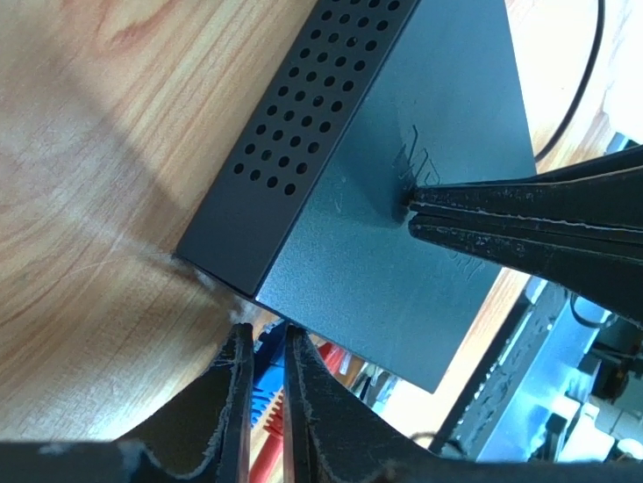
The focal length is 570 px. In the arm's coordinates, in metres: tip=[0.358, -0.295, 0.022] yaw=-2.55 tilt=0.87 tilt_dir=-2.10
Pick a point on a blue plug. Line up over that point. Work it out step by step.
Blue plug: at (269, 381)
Where the gripper would land: (269, 343)
Error right in the image ≈ -0.003 m
Error up in the image ≈ -0.009 m
Image right, in the arm's axes = (cos(yaw), sin(yaw)) = (cos(-2.55), sin(-2.55)) = (-0.830, -0.558)
Image up, in the arm's axes = (-sin(yaw), cos(yaw)) = (0.558, -0.830)
Move = error right · image right + error up · image up = -0.003 · (-0.830, -0.558) + (-0.009) · (0.558, -0.830) = (-0.003, 0.009) m
Target = tip + move = (0.358, -0.295) + (-0.003, 0.009) = (0.355, -0.286) m
Distance to move = √((-0.003)² + 0.009²) = 0.009 m
Already lined up (within 0.02 m)? 0.009 < 0.02, so yes
